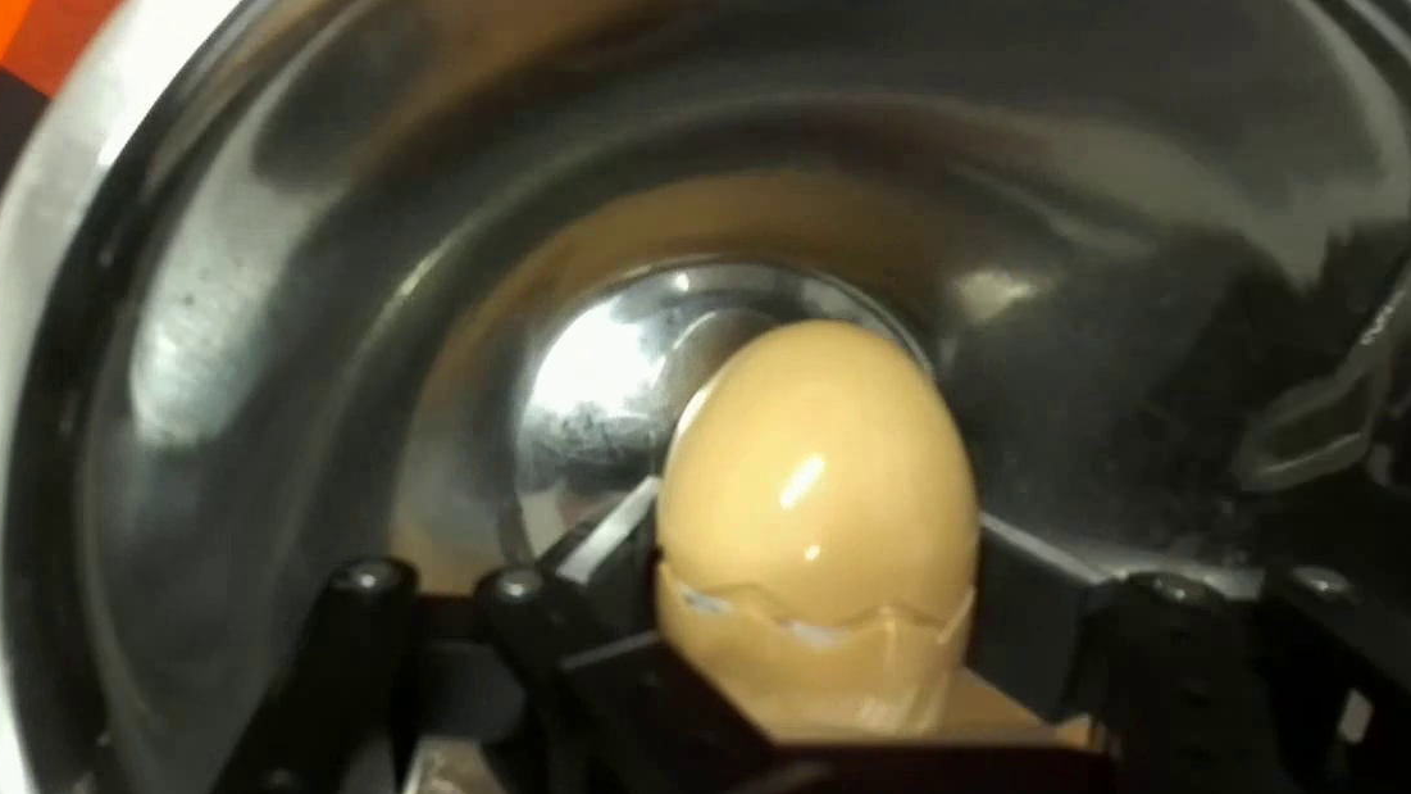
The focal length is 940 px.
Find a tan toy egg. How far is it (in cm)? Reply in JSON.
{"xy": [815, 461], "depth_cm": 13.1}
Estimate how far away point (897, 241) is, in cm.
17.1
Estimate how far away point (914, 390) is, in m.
0.141
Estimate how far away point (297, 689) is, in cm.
10.1
